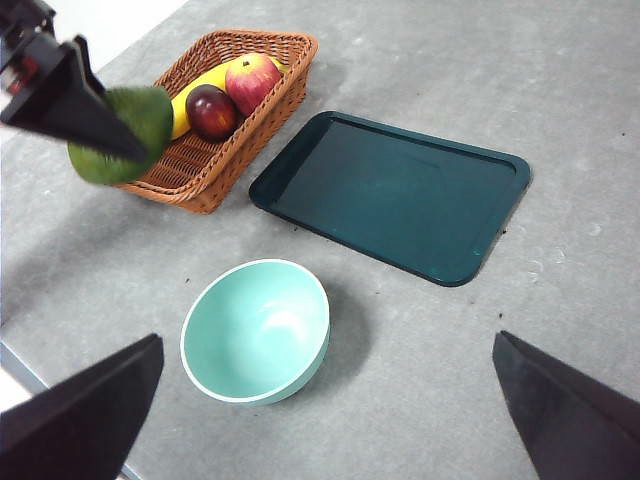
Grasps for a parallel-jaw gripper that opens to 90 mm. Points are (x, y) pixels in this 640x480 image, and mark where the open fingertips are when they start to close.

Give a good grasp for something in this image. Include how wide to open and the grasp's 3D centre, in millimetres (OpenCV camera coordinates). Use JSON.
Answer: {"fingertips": [[291, 323], [336, 270]], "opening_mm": 60, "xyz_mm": [-11, 49, 378]}

